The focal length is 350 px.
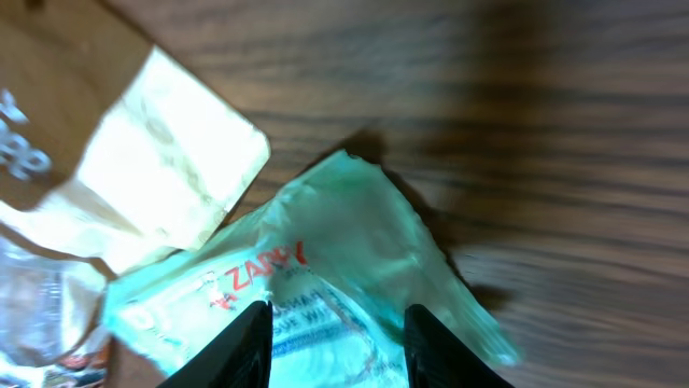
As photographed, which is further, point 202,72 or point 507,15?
point 202,72

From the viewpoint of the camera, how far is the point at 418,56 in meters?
0.08

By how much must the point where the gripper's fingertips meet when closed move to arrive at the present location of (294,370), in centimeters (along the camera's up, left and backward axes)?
(-2.2, 1.5, -1.6)

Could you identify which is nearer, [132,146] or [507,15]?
[507,15]

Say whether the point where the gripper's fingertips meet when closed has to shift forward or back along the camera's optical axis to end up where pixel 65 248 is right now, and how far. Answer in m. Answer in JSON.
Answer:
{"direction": "forward", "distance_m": 0.019}

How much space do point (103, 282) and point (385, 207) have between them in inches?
4.70

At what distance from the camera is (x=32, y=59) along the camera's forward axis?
0.324ft

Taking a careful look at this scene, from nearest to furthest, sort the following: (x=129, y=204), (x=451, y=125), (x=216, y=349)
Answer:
(x=216, y=349) < (x=451, y=125) < (x=129, y=204)

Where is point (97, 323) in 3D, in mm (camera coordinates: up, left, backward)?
(-60, 112, -158)

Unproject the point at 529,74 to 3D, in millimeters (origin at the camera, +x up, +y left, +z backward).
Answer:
(26, -42, -78)

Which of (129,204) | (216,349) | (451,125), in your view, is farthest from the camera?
(129,204)

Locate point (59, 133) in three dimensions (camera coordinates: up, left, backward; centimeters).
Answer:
(1.8, 8.3, -10.2)

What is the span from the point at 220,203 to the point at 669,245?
120 mm

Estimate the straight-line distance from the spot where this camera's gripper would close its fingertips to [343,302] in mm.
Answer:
5

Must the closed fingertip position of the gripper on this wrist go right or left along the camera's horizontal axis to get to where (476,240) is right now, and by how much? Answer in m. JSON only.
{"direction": "right", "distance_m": 0.038}

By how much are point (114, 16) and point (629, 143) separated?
5.39 inches

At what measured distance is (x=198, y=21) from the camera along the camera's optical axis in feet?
0.31

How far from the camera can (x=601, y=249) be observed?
0.293ft

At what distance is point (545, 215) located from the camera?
9.0 cm

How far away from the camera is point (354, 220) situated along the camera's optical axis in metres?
0.09

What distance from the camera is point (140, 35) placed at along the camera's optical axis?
0.327 feet

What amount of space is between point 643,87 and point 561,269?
0.05m

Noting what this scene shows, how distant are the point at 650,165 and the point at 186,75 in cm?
12.0

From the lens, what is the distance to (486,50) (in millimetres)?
78

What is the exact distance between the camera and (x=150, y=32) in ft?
0.33

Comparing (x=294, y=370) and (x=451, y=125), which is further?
(x=294, y=370)

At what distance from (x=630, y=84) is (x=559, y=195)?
0.092ft
